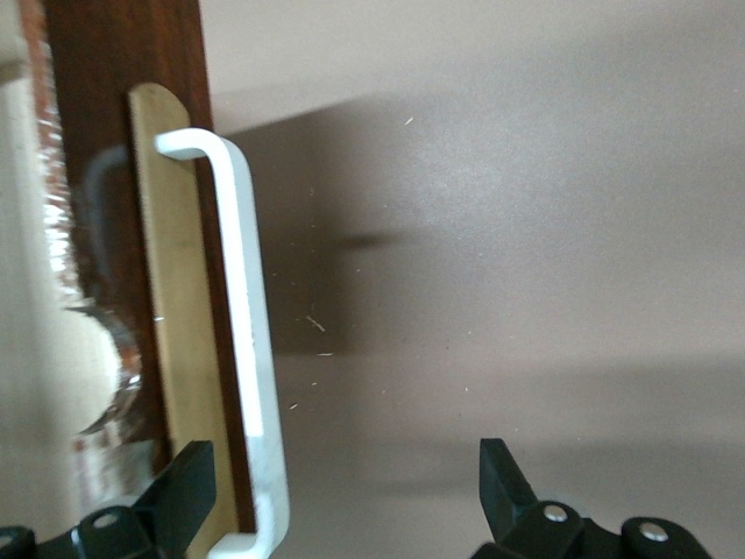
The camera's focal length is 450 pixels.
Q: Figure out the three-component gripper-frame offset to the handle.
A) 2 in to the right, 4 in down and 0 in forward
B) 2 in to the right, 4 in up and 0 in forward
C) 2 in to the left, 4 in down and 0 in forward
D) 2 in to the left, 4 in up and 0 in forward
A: D)
